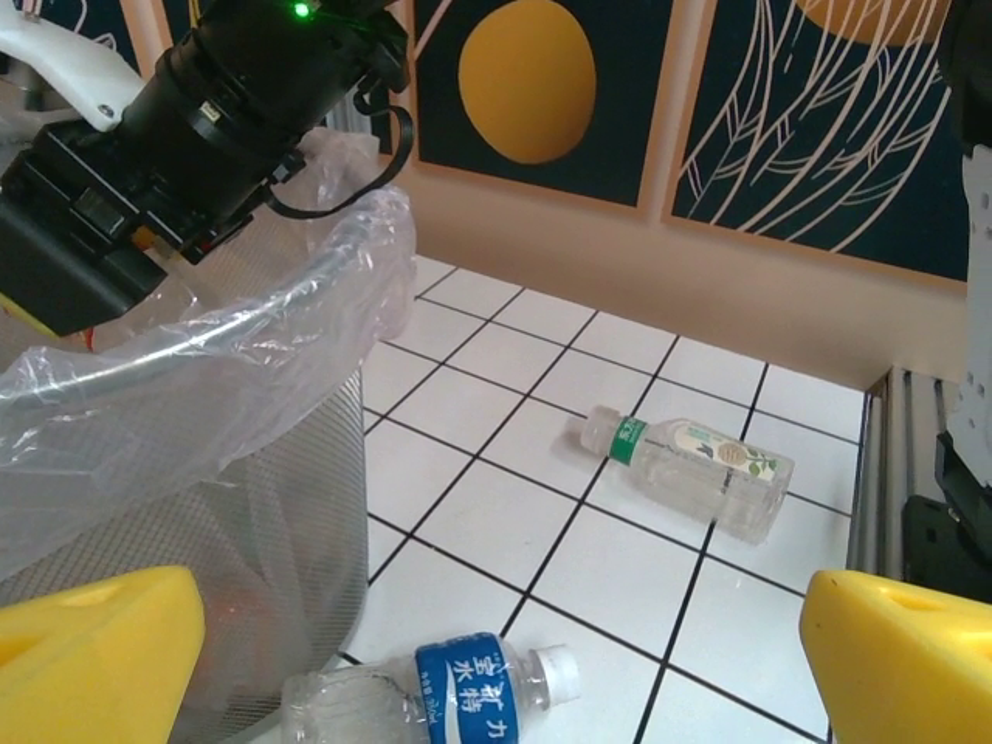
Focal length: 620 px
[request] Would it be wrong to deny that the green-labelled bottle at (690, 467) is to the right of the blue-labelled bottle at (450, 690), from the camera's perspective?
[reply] yes
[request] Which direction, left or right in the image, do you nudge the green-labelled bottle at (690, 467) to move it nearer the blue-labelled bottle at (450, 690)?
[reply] left
